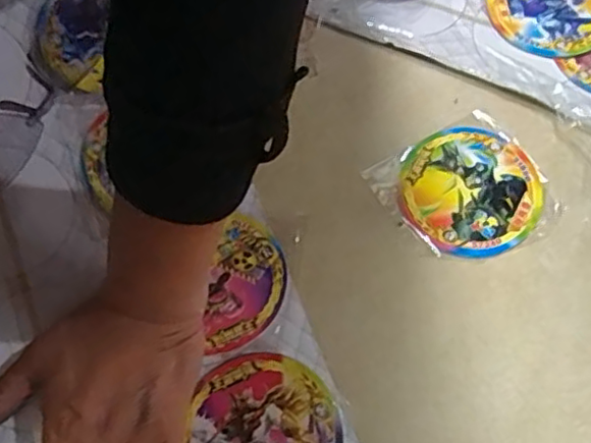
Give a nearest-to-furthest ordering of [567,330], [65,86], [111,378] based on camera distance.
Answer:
[111,378]
[567,330]
[65,86]

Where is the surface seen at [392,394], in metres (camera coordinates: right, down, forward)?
(0.060, 0.106, 0.394)

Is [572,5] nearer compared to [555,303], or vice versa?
[555,303]

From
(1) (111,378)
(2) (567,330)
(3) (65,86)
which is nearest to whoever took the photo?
(1) (111,378)

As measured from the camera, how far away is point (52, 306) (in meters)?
0.419

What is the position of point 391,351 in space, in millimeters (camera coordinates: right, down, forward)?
(60, 82, 404)

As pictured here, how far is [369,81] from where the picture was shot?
1.632ft

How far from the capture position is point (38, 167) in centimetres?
45.3

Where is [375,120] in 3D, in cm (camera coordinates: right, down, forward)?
(6.0, -7.4, 48.6)

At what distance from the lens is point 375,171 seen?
464mm

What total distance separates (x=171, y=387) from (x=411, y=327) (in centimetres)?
15.1

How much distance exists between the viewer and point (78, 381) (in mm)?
367

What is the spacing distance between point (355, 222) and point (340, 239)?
0.016 metres

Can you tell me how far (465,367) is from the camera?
0.401 meters

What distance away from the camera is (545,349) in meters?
0.405

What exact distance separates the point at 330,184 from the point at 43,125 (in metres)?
0.200

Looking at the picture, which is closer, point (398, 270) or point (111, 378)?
point (111, 378)

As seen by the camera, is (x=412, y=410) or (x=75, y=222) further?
(x=75, y=222)

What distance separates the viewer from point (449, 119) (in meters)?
0.483

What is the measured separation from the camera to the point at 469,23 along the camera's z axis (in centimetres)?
50.7

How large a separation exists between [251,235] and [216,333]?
0.070m

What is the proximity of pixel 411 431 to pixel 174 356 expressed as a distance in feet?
0.481

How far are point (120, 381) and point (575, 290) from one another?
0.289 m
